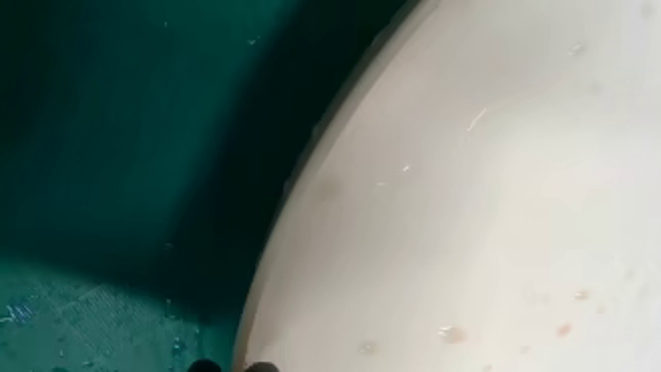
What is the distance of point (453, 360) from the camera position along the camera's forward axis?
0.388 feet

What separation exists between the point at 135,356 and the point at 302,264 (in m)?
0.032

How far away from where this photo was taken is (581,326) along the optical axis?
125mm

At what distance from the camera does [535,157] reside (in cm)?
10.8

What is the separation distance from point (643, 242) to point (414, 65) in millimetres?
57

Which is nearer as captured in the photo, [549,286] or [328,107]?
[328,107]

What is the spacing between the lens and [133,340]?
0.339 feet

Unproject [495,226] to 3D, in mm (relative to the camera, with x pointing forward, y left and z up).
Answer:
(110, -26, -6)

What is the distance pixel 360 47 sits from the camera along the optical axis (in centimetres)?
9.3

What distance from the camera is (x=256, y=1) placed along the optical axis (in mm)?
86

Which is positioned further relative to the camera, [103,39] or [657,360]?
[657,360]

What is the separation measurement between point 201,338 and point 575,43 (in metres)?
0.074

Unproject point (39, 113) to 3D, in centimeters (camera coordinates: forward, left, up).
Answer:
(8.3, 3.9, 1.0)

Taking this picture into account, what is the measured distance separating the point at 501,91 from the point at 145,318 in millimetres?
65

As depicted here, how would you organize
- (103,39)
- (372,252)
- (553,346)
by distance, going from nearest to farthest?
(103,39)
(372,252)
(553,346)

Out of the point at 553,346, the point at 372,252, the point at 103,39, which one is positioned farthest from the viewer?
the point at 553,346

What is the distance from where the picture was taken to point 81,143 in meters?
0.087

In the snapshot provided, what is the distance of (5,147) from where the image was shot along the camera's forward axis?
0.275 ft

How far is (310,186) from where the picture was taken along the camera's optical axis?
0.320 feet

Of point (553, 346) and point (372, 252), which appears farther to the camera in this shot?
point (553, 346)

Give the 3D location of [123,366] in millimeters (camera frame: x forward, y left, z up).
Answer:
(105, 34, -30)

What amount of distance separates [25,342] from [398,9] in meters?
0.076
